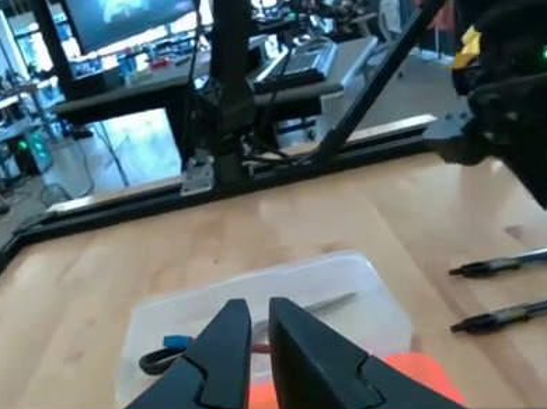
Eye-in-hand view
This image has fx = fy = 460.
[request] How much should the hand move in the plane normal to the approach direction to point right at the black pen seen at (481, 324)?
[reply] Correction is 19.1 cm to the right and 12.4 cm down.
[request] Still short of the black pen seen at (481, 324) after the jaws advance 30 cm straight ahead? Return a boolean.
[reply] false
